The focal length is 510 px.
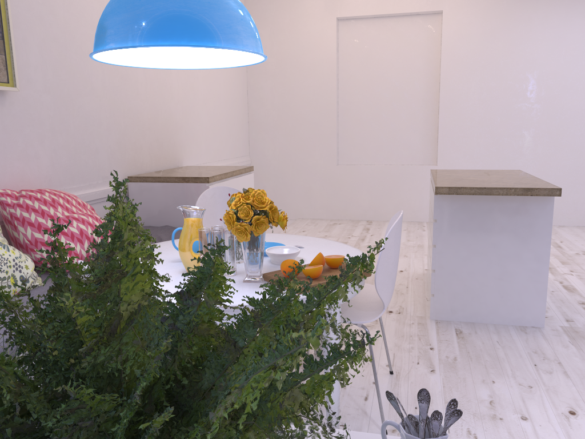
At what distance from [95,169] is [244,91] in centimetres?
327

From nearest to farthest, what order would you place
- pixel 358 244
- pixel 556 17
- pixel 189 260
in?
pixel 189 260 < pixel 358 244 < pixel 556 17

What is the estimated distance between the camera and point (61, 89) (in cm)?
313

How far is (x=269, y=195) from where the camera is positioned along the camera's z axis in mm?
6705

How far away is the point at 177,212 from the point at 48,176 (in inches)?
37.7

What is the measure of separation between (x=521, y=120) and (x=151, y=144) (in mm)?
4171

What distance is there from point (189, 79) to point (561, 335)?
12.5ft

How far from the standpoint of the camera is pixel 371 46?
20.4 ft

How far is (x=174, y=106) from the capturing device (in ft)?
15.0

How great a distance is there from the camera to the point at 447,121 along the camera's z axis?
6.02m

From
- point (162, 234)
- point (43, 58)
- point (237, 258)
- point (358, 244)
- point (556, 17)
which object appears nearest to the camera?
point (237, 258)

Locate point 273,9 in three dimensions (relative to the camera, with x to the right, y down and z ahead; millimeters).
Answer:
(-237, -2596, 6264)

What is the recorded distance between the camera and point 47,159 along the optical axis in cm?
303

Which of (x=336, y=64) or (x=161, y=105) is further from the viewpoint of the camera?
(x=336, y=64)

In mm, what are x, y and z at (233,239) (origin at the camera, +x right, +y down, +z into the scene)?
(-224, 75, 1917)

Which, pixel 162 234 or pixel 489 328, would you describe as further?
pixel 162 234

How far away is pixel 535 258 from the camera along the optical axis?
9.62ft

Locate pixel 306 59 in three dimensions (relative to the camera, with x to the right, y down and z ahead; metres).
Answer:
(0.17, -1.99, 6.28)

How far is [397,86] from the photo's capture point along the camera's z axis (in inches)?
245

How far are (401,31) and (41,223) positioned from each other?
4936mm

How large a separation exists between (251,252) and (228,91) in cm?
438

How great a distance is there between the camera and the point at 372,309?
2.14m

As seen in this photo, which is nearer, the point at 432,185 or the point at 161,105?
the point at 432,185
